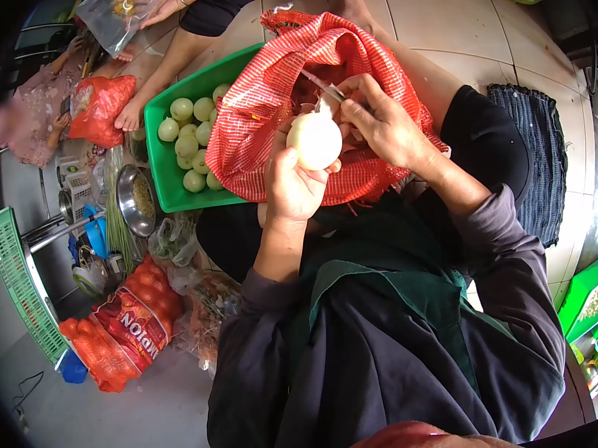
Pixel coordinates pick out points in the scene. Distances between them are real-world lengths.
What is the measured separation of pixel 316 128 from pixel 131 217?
819mm

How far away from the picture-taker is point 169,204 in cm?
53.3

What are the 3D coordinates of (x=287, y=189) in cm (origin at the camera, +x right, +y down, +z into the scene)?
(-1.2, -3.7, 24.3)

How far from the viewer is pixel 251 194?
0.345m

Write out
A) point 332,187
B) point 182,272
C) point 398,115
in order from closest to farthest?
point 398,115 < point 332,187 < point 182,272

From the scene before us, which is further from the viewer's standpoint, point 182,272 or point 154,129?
point 182,272

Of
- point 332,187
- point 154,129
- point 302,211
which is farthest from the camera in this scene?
point 154,129

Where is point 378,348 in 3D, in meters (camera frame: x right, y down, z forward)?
(0.067, 0.105, 0.165)

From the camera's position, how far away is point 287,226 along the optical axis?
11.30 inches

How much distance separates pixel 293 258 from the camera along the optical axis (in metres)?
0.324

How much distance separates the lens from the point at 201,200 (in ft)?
1.859

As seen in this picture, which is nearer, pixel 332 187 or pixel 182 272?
pixel 332 187

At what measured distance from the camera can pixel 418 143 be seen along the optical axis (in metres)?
0.210

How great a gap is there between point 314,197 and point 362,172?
89 millimetres

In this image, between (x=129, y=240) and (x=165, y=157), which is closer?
(x=165, y=157)

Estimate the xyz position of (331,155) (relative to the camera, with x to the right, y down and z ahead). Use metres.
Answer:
(0.036, -0.076, 0.244)

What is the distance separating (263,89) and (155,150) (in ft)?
1.288

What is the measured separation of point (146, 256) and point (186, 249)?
35.7 centimetres

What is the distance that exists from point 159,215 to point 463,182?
77.1cm

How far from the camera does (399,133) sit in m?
0.205

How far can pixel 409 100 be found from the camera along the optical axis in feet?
0.846

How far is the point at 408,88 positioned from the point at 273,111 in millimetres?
198

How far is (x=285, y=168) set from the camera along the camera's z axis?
0.226 metres
